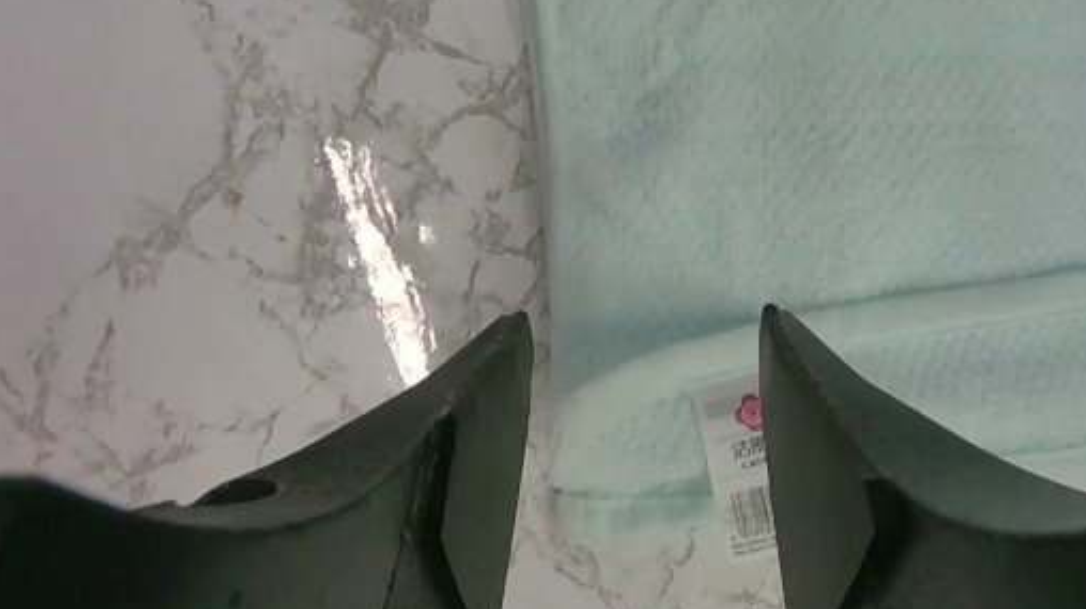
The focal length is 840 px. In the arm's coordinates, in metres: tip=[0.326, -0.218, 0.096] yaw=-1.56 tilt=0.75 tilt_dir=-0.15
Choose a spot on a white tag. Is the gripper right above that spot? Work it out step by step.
White tag: pixel (738, 445)
Spot straight below the gripper: (601, 256)
Error right in the picture ≈ 0.036 m
Error up in the picture ≈ -0.051 m
Picture right, in the arm's axes = (cos(yaw), sin(yaw)) = (cos(-1.56), sin(-1.56)) = (0.011, -1.000)
Picture up, in the arm's axes = (-sin(yaw), cos(yaw)) = (1.000, 0.011)
Move = error right × picture right + error up × picture up = 0.036 × (0.011, -1.000) + (-0.051) × (1.000, 0.011) = (-0.051, -0.037) m
Target = tip + move = (0.326, -0.218) + (-0.051, -0.037) = (0.275, -0.255) m
Length of the move = √((-0.051)² + (-0.037)²) = 0.063 m
Lined up (within 0.02 m)? 0.063 ≥ 0.02, so no
